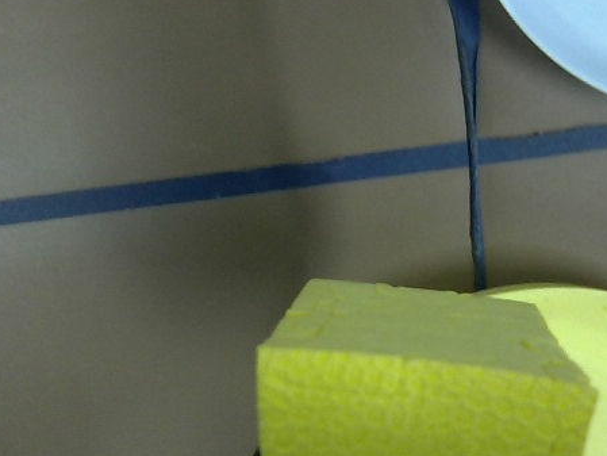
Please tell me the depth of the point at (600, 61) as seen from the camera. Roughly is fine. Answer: 20 cm.
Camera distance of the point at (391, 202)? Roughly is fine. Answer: 24 cm.
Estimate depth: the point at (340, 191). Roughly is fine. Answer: 24 cm.
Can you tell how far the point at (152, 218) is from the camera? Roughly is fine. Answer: 25 cm.
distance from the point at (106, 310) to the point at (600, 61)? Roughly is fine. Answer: 21 cm.
